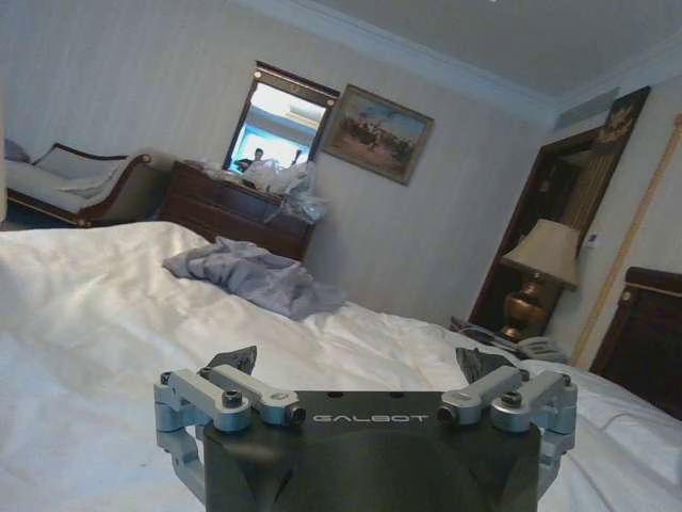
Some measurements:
Find the depth of the point at (588,333).
From the lens, the point at (588,333) is about 7.0 feet away.
Find the distance between the point at (442,246) and the camera.
In camera coordinates, the point at (442,246) has a depth of 12.1 feet.
Range to the point at (599,155)?
The point at (599,155) sits 8.6 feet from the camera.
Which of the two, the point at (671,287) or the point at (417,83), is further from the camera?
Given the point at (671,287) and the point at (417,83), the farther one from the lens is the point at (417,83).
Estimate the true distance between the point at (417,83) and the point at (671,287).
Taking depth into account, the point at (417,83) and the point at (671,287) are 8.4 feet apart.
The point at (645,447) is it farther from camera than the point at (66,169)? Return a boolean.
false
Report the point-to-point distance between the point at (442,246) and the point at (645,447).
A string stretched from the point at (442,246) to the point at (645,447) would measure 8.7 feet.
